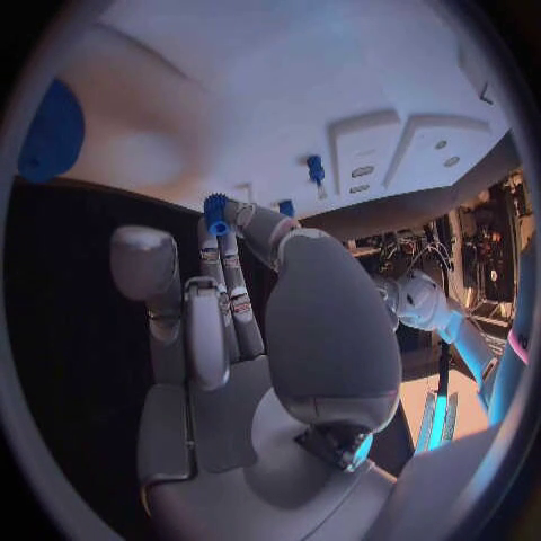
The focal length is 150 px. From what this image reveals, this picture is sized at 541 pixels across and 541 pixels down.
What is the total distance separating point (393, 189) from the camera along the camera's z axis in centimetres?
16.4

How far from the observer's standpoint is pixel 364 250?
1329mm

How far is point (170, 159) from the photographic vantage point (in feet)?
0.29

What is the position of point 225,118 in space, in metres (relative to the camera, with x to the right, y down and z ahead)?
(-0.024, -0.071, 0.070)

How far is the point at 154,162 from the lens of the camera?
0.277 feet

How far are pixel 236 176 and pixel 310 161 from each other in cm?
6.8

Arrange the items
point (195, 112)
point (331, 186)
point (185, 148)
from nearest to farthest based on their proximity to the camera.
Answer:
point (195, 112), point (185, 148), point (331, 186)

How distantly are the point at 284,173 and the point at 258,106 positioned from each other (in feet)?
0.23

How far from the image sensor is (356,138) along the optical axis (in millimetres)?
81

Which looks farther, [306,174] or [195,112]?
[306,174]

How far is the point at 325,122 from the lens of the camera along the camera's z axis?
0.08 metres

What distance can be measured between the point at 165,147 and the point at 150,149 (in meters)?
0.01

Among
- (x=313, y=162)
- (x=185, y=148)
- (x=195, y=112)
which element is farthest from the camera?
(x=313, y=162)

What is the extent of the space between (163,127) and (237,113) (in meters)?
0.04

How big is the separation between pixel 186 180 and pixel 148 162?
0.128 ft

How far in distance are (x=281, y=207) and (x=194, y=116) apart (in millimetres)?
145

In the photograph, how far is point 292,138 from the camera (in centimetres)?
9.3

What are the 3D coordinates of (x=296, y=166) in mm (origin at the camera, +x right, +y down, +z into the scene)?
(28, -77, 126)

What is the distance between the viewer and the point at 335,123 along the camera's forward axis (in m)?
0.08

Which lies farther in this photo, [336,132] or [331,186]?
[331,186]

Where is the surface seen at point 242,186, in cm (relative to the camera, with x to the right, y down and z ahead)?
(-2.4, -6.9, 14.7)

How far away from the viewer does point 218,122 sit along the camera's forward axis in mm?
71

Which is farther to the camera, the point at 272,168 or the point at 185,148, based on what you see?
the point at 272,168
